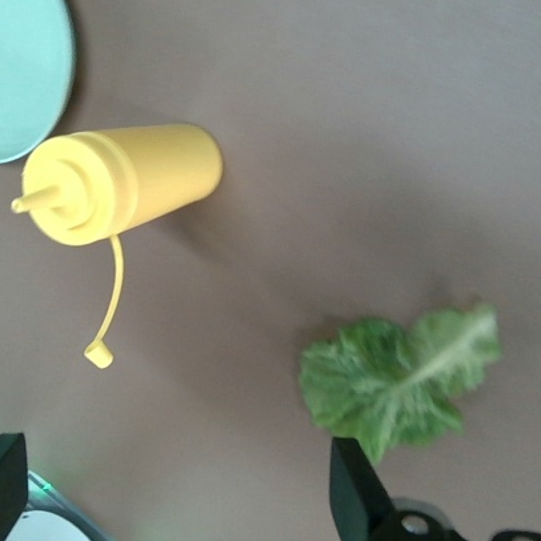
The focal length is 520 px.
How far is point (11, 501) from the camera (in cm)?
13.9
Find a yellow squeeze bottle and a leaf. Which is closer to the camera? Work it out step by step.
Yellow squeeze bottle: at (95, 185), depth ≈ 27.9 cm
Leaf: at (379, 385), depth ≈ 40.0 cm
Compare the depths: 27.9 < 40.0
Closer: yellow squeeze bottle
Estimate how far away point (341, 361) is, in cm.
40.9
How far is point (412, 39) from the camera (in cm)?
34.6
